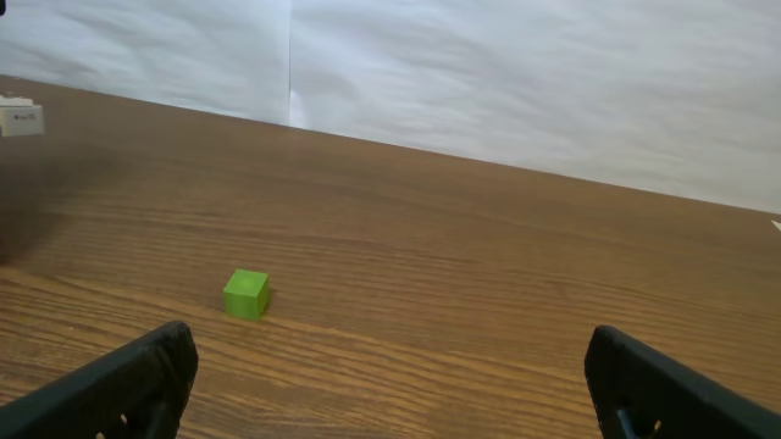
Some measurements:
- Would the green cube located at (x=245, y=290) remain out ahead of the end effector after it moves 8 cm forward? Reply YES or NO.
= YES
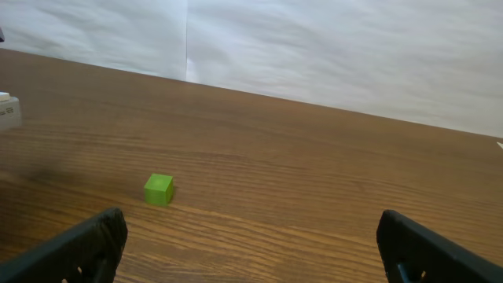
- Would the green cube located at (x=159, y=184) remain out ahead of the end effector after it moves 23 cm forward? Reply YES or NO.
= NO
